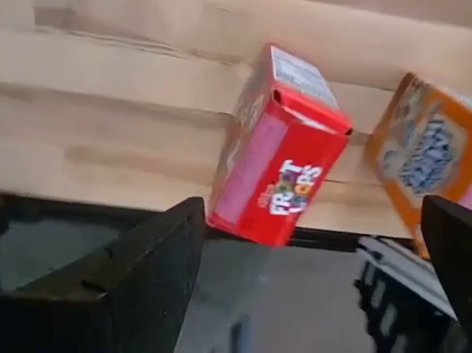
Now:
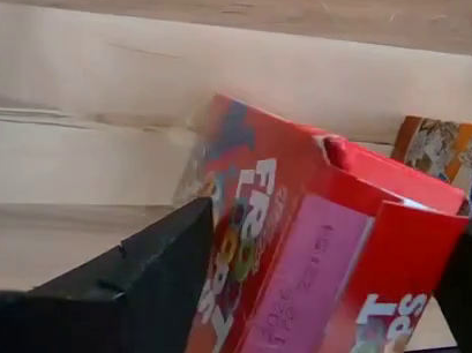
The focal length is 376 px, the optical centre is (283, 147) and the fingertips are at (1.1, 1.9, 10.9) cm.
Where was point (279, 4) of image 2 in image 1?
out of view
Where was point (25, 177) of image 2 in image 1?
[145, 85]
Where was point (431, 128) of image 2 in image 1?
[417, 85]
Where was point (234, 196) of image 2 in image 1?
[250, 111]
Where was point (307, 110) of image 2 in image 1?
[334, 59]
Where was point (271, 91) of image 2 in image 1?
[309, 44]
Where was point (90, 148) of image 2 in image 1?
[185, 72]
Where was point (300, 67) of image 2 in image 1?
[332, 28]
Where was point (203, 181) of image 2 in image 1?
[244, 102]
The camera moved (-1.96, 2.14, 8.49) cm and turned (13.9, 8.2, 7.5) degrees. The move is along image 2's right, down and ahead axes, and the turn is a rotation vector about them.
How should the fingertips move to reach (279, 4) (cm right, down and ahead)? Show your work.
Match in image 1: out of view, so can't triangulate
Estimated depth ~ 18.1 cm
Right of the camera = (x - centre x) * depth / focal length = (279 - 283) * 18.1 / 376 = -0.2 cm
Down from the camera = (y - centre y) * depth / focal length = (4 - 147) * 18.1 / 376 = -6.9 cm
From the fingertips = (right, down, depth) - fingertips = (-0.2, -6.9, 18.1) - (1.1, 1.9, 10.9) = (-1.3, -8.8, 7.2) cm
Between the fingers? no
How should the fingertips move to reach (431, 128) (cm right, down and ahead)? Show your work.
Match in image 1: (417, 85)
Lens distortion: small
Without the rotation = (417, 85) rotated by (-13.9, -8.2, -7.5) degrees = (355, 165)
Parallax in x = 355 - 431 = -76 px
Pixels from centre = 355 - 283 = 72 px
Depth = (focal length * move right - pixels from centre * move ahead) / parallax = (376 * (-1.96) - 72 * 8.49) / (-76) = (-736.96 - 611.28) / (-76) = -1348.24 / (-76) = 17.7 cm
Right of the camera = (x - centre x) * depth / focal length = (431 - 283) * 17.7 / 376 = 7.0 cm
Down from the camera = (y - centre y) * depth / focal length = (128 - 147) * 17.7 / 376 = -0.9 cm
From the fingertips = (right, down, depth) - fingertips = (7.0, -0.9, 17.7) - (1.1, 1.9, 10.9) = (5.9, -2.8, 6.8) cm
Between the fingers? no
